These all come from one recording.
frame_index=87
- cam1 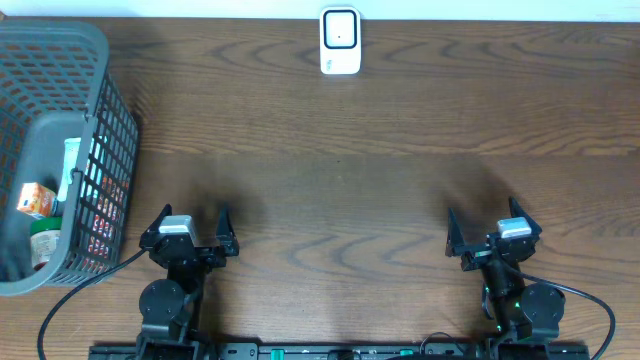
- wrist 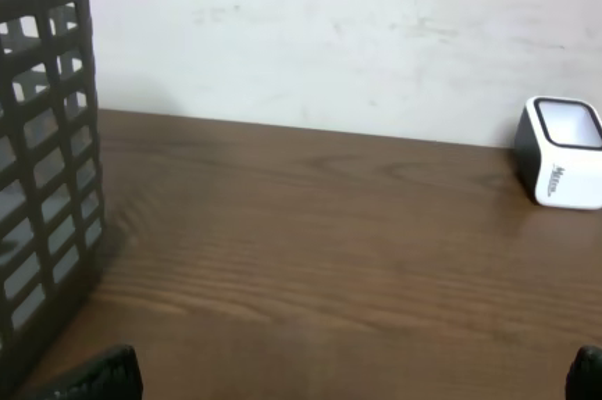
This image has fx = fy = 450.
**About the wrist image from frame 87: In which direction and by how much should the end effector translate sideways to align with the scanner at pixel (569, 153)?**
right 225 mm

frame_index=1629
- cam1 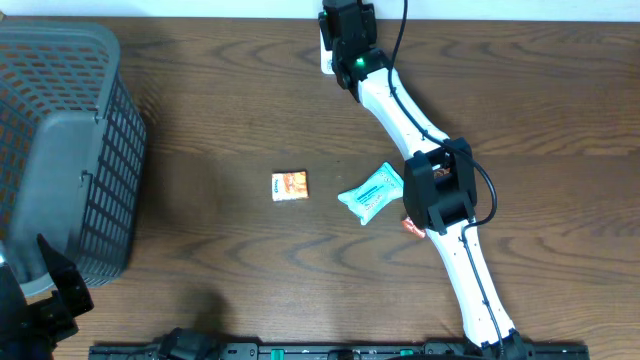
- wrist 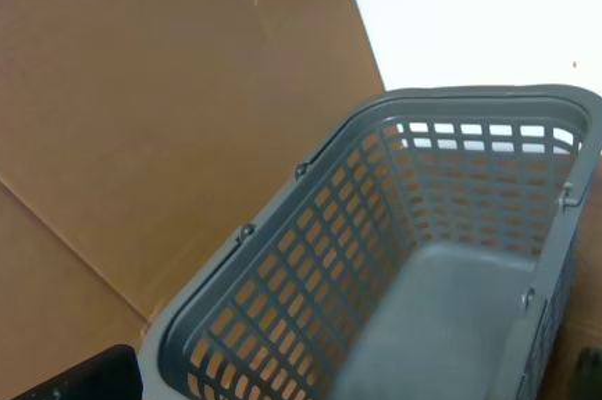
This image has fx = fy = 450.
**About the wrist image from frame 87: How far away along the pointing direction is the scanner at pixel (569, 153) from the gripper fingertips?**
approximately 371 mm

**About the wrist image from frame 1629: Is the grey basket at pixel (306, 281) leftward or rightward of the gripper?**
left

